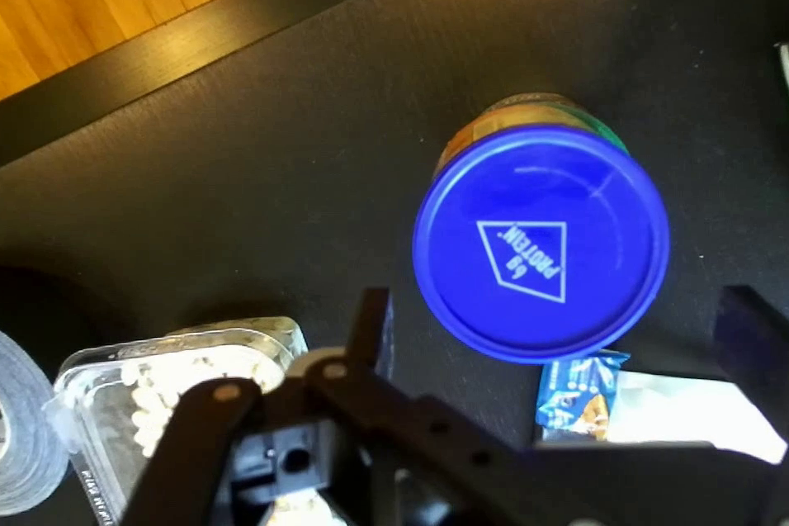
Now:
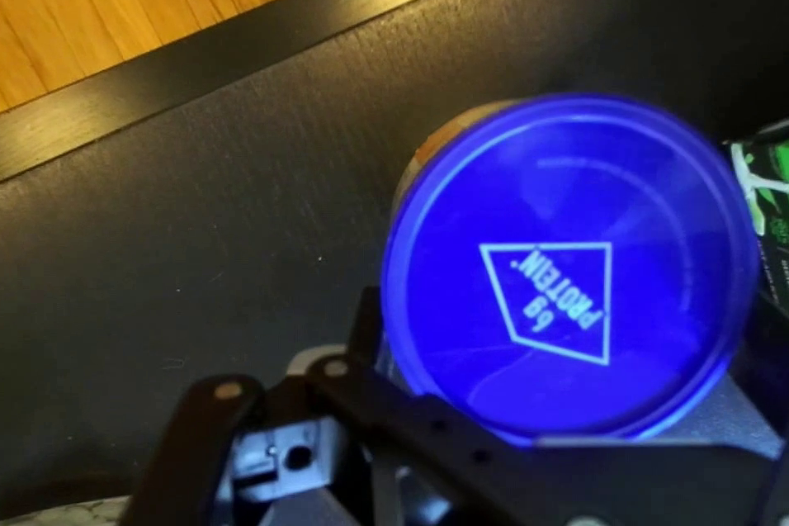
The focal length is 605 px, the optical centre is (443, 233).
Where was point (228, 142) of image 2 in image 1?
[352, 44]
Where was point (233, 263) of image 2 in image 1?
[355, 142]
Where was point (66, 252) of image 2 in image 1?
[234, 129]
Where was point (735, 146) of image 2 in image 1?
[784, 48]
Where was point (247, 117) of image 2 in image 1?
[367, 23]
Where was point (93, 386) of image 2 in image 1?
[253, 233]
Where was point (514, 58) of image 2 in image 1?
out of view
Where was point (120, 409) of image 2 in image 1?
[271, 251]
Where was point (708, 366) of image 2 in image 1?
moved
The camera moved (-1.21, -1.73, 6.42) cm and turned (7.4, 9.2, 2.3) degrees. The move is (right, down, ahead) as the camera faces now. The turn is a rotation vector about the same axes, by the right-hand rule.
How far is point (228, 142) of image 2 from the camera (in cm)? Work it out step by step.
In image 1: (352, 44)
Lens distortion: small
Corrected for the turn = (352, 44) rotated by (-7.4, -9.2, -2.3) degrees = (248, 127)
Parallax in x = 248 − 228 = 20 px
Pixels from centre = 248 − 443 = -195 px
Depth = (focal length × move right − pixels from centre × move ahead) ÷ parallax = (605 × (-1.21) − (-195) × 6.42) ÷ 20 = (-732.05 − (-1251.9)) ÷ 20 = 519.85 ÷ 20 = 26.0 cm
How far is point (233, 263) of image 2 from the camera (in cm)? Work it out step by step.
In image 1: (355, 142)
Lens distortion: small
Corrected for the turn = (355, 142) rotated by (-7.4, -9.2, -2.3) degrees = (252, 225)
Parallax in y = 225 − 263 = -38 px
Pixels from centre = 225 − 233 = -8 px
Depth = (focal length × move down − pixels from centre × move ahead) ÷ parallax = (605 × (-1.73) − (-8) × 6.42) ÷ (-38) = (-1046.65 − (-51.36)) ÷ (-38) = -995.29 ÷ (-38) = 26.2 cm
